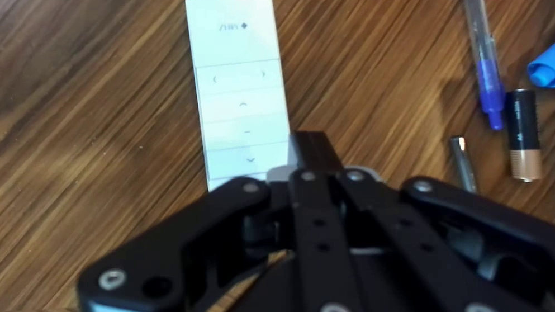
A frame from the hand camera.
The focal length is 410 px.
How long does the battery measure from end to end? Answer in inches. Just the number. 1.9
If you stretched a string from the pen at (478, 17) straight to the battery at (523, 135), how long would it be? Answer in inches. Just the number. 2.7
